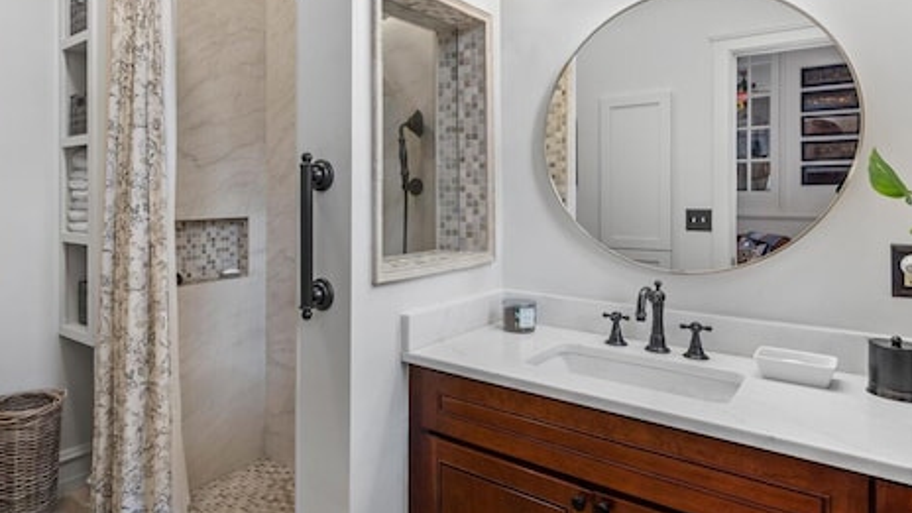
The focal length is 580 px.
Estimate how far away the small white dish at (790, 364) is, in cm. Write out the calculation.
Endpoints: (753, 357), (836, 370)
Real span ~ 20.0 cm
Apparent span = sqrt((836 - 753)**2 + (370 - 357)**2) = 84 px
Distance from the camera = focal length * real span / apparent span = 580 * 20.0 / 84 = 138.1 cm
